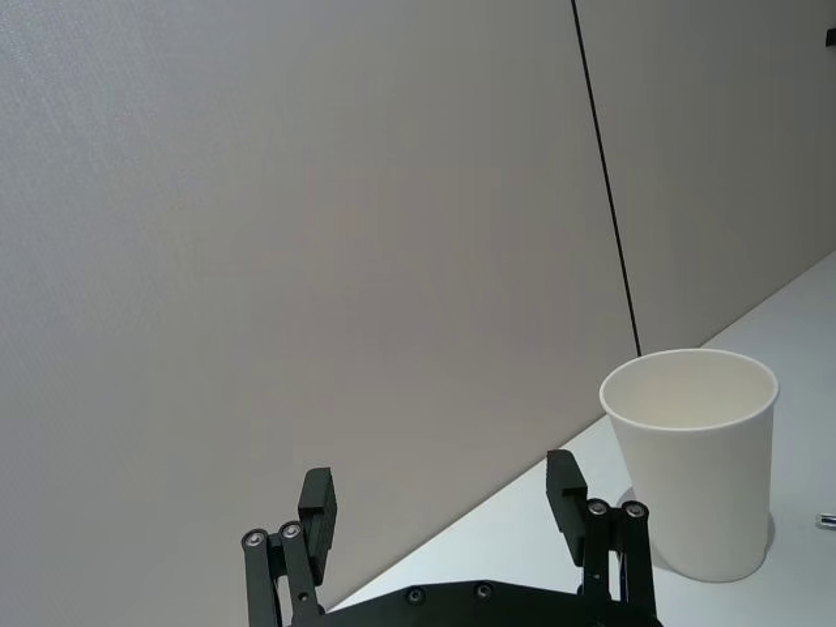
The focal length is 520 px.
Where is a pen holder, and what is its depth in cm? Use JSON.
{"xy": [694, 477], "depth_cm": 25.4}
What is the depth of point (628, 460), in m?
0.28
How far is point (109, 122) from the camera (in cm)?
25.9
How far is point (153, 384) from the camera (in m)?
0.28
